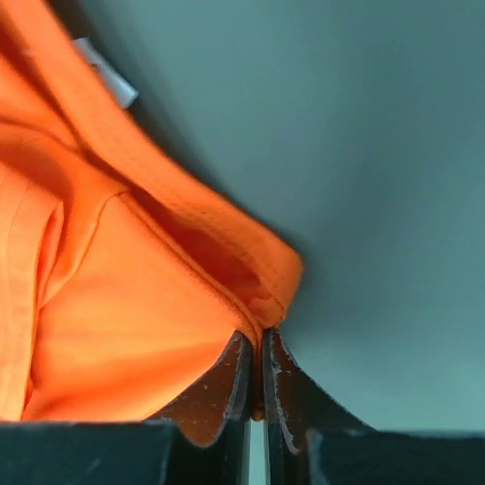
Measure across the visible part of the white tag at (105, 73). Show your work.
Actual size: about 2.5 cm
Edges: (74, 40), (133, 103)
Size in the image = sqrt((133 - 74)^2 + (103 - 40)^2) = 86 px
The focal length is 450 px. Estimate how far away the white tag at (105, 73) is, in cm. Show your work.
Distance from the camera = focal length * actual size / size in the image = 450 * 2.5 / 86 = 13.1 cm
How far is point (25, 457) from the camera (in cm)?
3.2
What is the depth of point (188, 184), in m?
0.14
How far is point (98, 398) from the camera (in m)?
0.18
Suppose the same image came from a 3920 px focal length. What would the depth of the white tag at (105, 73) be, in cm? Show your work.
Distance from the camera = focal length * actual size / size in the image = 3920 * 2.5 / 86 = 114.0 cm
